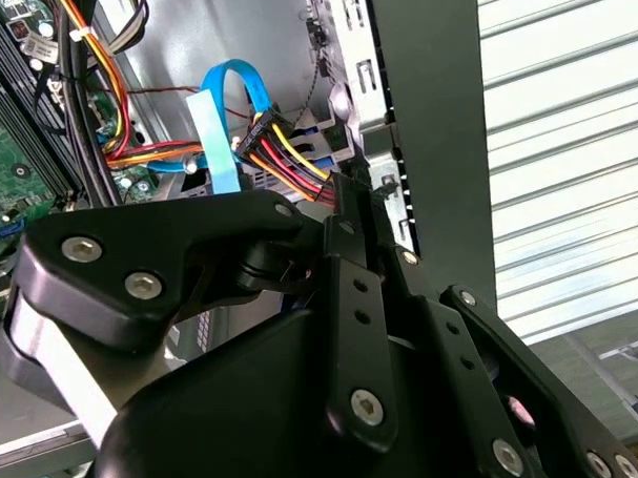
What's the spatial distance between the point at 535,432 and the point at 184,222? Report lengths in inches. 3.5 inches.
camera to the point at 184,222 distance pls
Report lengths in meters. 0.090 meters.
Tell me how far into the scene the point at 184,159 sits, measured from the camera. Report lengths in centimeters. 25.6 centimeters.
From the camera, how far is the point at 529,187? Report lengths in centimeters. 39.3 centimeters.
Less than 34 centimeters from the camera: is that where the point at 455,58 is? Yes.
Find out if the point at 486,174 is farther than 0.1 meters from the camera Yes.
